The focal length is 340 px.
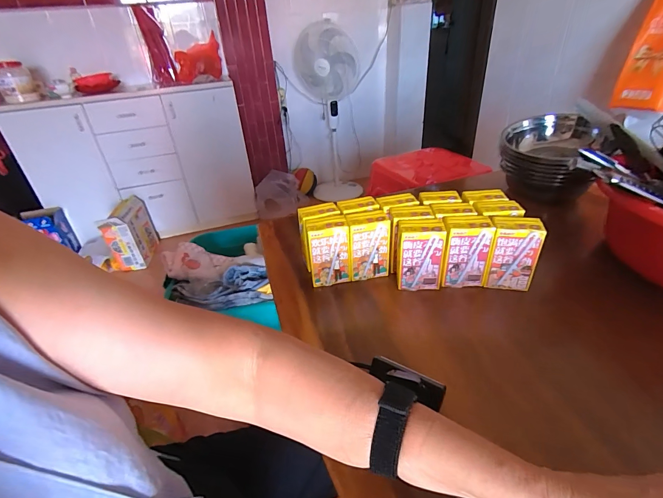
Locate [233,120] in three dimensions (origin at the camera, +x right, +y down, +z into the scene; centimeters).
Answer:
(-59.3, -77.8, 205.2)

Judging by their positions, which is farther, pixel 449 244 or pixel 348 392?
pixel 449 244

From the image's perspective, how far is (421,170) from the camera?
1.05 metres

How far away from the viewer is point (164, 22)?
2.25 m

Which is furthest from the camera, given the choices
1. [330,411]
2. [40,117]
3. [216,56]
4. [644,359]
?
[216,56]

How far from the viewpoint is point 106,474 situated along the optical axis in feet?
0.74

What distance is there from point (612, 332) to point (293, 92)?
243.4 cm

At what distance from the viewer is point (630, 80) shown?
1054 mm

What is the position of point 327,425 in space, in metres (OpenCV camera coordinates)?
(-0.003, 0.134, 0.259)

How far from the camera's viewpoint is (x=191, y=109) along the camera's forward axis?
1.98 m

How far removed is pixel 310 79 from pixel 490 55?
113.6 cm

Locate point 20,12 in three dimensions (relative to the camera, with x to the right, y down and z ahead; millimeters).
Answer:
(-1792, -1364, 1954)

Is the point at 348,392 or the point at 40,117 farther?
the point at 40,117

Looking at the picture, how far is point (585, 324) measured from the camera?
0.47m

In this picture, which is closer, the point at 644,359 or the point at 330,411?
the point at 330,411

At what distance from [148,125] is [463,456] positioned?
2.29 meters

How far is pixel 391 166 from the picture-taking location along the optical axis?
1.10 metres

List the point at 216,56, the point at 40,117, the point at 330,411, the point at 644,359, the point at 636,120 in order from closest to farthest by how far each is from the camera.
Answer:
1. the point at 330,411
2. the point at 644,359
3. the point at 636,120
4. the point at 40,117
5. the point at 216,56

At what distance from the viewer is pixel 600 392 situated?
1.251ft

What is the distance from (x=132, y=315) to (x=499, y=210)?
0.50 meters

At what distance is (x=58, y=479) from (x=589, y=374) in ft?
1.67

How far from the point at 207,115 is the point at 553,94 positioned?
181.6 cm

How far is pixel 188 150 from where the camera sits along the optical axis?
6.889 feet
